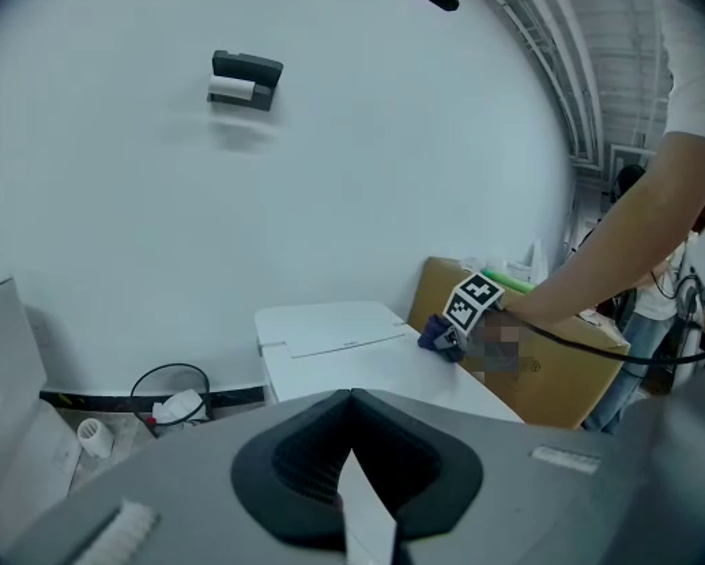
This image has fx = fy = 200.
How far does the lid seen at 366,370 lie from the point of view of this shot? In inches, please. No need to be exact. 14
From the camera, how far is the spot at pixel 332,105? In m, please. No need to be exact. 0.49
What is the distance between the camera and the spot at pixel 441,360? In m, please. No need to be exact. 0.44
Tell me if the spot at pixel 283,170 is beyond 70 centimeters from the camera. no
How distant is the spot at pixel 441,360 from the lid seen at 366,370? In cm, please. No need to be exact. 20
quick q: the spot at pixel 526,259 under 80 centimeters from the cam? no
